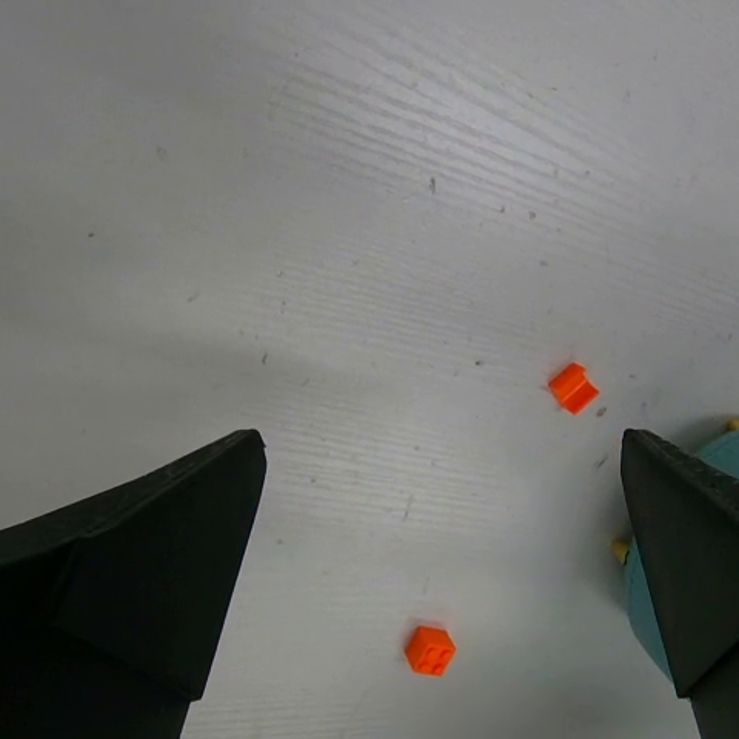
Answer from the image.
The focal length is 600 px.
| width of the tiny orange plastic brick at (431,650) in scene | 2.1 centimetres. |
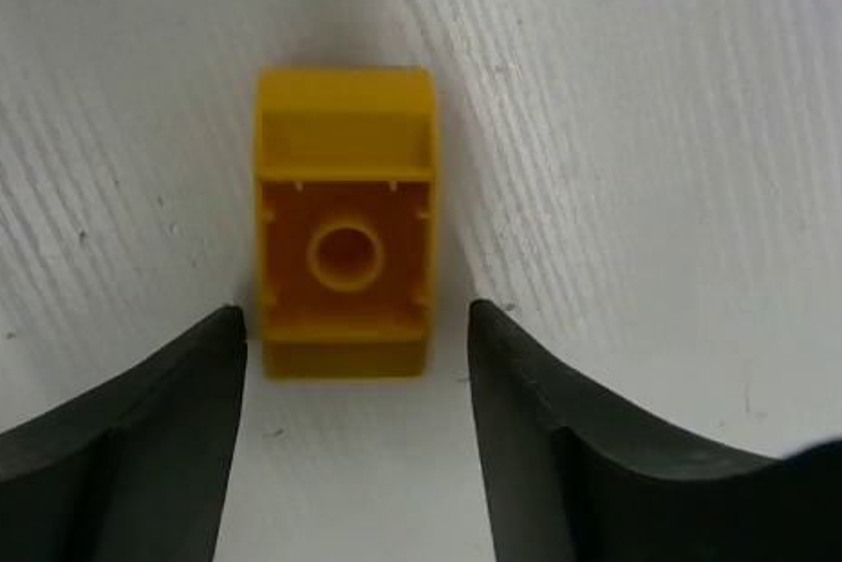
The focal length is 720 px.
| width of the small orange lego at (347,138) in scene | 3.1 centimetres. |
